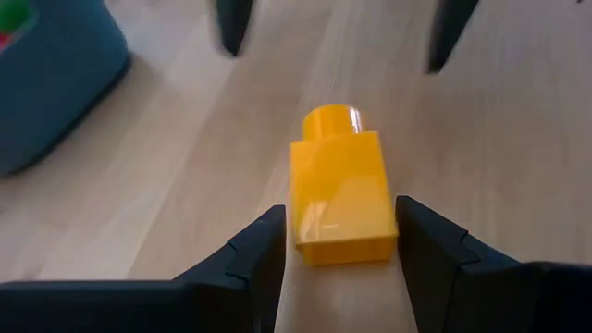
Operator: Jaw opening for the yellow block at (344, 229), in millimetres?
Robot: around 31 millimetres
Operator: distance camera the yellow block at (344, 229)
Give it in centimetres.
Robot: around 9.2 centimetres
